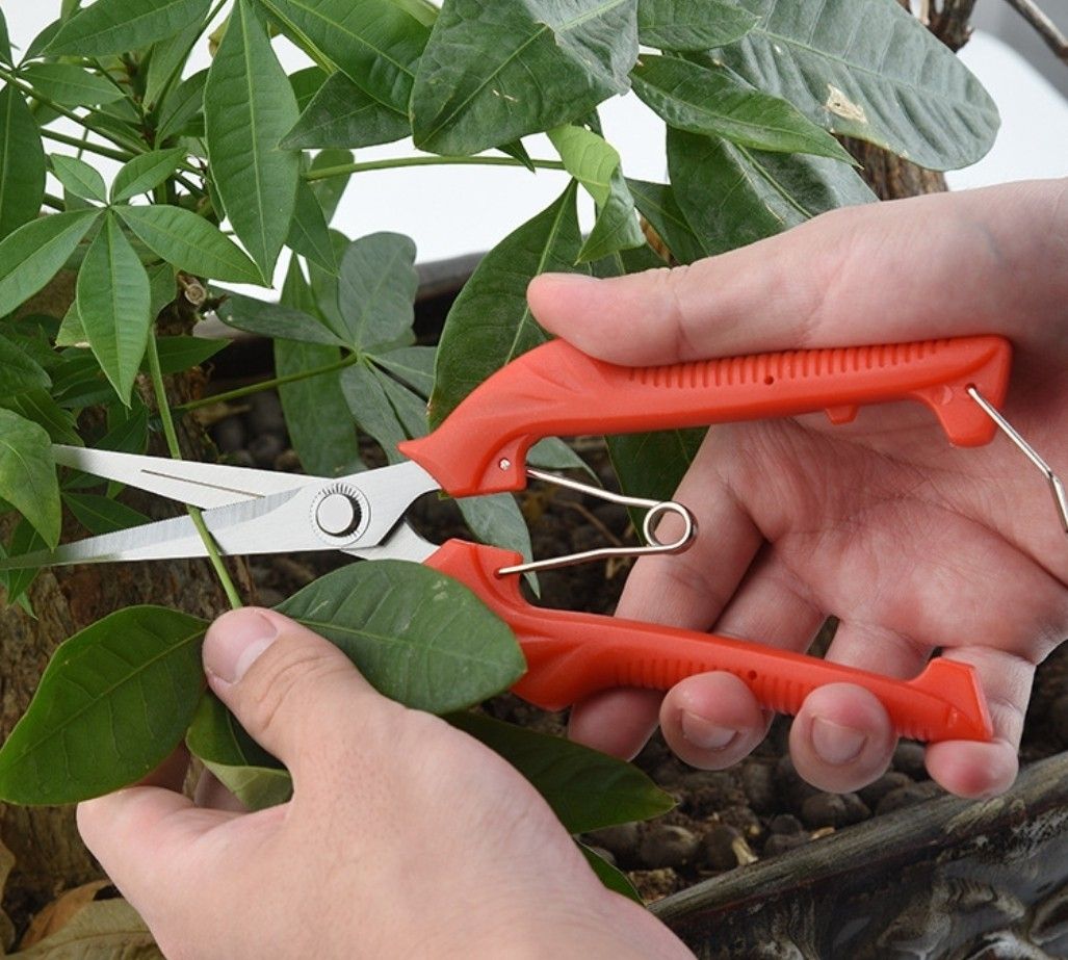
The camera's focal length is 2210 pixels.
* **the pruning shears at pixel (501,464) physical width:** 62 mm.
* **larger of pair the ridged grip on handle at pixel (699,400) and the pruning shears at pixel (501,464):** The pruning shears.
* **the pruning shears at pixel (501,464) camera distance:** 391 mm.
